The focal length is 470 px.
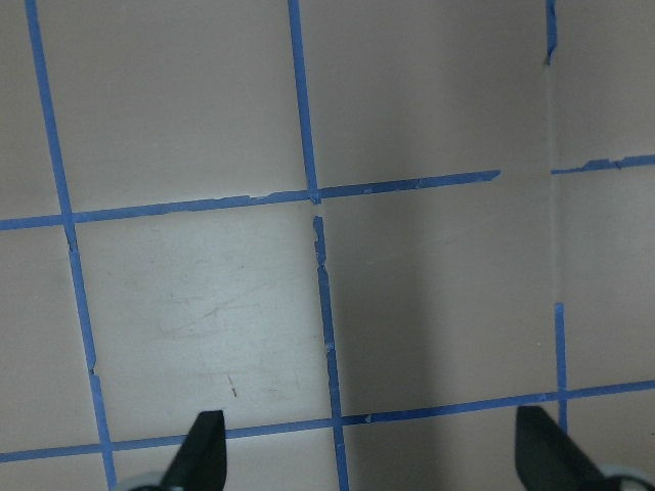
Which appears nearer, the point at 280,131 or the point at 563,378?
the point at 280,131

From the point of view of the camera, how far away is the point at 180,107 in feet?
1.481

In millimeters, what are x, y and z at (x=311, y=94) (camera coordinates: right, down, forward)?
(-18, -147, 455)

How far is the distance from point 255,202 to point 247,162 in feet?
0.129

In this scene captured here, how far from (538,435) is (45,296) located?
0.481m

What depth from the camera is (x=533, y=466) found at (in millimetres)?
132

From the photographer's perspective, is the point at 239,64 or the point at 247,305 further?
the point at 247,305

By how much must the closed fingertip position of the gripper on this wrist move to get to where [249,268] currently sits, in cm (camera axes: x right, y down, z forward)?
(-9.4, -3.6, 31.4)

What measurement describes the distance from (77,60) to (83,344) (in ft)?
0.901

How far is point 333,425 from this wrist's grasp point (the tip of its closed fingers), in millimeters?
363

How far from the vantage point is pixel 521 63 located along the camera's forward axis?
45.9cm

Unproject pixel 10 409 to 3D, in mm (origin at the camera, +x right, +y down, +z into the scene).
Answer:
(-327, 166, 483)

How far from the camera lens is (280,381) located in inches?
19.33

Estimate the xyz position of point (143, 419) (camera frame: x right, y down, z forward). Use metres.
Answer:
(-0.193, 0.179, 0.491)

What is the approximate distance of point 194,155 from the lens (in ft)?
1.503

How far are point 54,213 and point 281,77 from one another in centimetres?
25.6

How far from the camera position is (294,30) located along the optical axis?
44.6 centimetres

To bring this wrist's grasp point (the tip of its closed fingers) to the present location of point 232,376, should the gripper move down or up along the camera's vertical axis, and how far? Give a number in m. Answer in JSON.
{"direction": "down", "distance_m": 0.076}

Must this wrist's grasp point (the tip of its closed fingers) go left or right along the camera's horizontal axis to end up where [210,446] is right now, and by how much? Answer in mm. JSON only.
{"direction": "left", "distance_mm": 45}

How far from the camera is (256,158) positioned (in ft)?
1.511

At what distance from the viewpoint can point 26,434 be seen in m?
0.487

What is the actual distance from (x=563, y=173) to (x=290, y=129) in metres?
0.275

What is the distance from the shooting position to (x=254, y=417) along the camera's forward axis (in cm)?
49.5

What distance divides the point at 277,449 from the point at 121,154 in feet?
1.110
